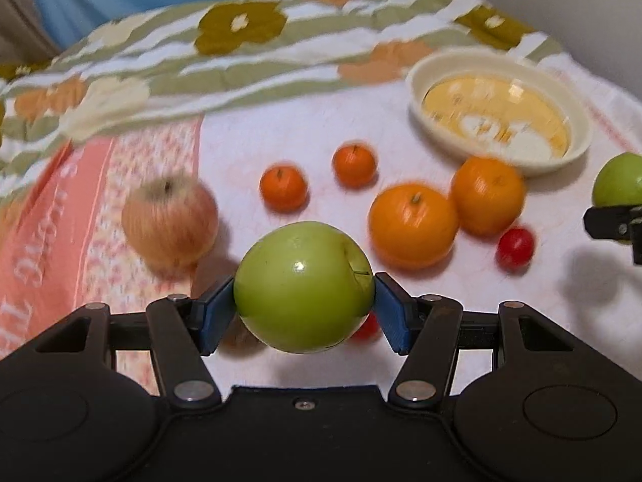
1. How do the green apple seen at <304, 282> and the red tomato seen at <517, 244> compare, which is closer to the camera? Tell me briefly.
The nearer one is the green apple.
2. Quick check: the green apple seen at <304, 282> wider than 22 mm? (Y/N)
Y
